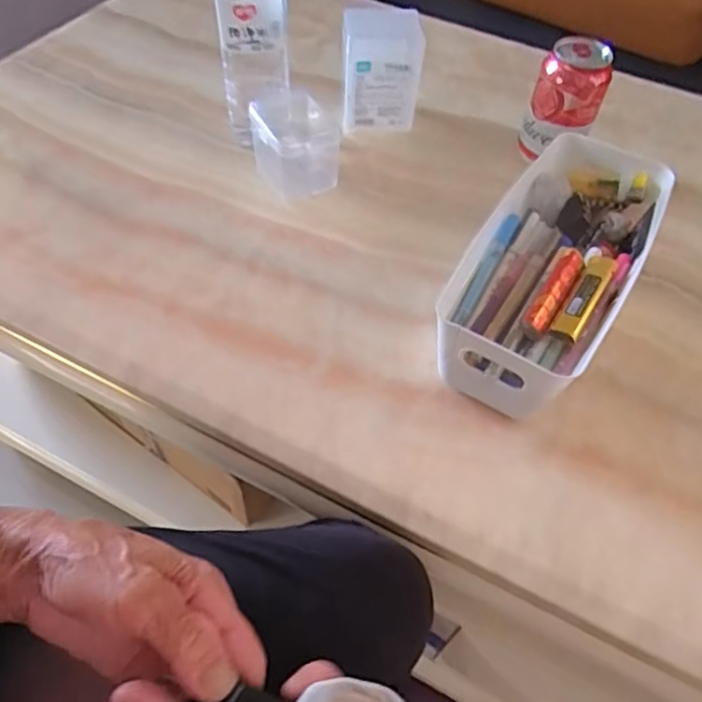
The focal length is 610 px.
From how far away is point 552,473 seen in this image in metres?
0.432

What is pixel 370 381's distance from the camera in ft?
1.539

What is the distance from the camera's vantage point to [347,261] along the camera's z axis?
539 millimetres

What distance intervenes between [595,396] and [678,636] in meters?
0.170

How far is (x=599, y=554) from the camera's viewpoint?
0.395 meters

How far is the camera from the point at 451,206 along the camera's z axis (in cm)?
59.4

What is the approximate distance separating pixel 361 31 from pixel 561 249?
317 mm

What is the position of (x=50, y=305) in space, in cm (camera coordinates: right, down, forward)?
(-24.0, -3.6, 49.0)

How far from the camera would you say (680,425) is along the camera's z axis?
1.524ft

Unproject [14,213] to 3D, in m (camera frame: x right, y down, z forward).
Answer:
(-0.306, -0.125, 0.556)

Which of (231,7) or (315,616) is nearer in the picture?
(315,616)

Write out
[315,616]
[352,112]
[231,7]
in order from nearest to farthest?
[315,616]
[231,7]
[352,112]

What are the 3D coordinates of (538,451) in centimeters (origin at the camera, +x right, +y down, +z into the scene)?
(13.5, 7.2, 44.1)

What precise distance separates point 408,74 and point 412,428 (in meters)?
0.368

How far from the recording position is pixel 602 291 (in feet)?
1.444

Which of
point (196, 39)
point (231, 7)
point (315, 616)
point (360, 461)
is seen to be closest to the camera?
point (315, 616)

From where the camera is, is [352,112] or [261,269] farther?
[352,112]

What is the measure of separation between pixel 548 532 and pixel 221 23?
19.37 inches

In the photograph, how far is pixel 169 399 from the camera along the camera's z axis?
45.3 centimetres

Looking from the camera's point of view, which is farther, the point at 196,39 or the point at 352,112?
the point at 196,39

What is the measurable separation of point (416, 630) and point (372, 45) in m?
0.532

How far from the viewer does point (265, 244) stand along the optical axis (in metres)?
0.547

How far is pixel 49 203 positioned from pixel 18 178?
57 millimetres
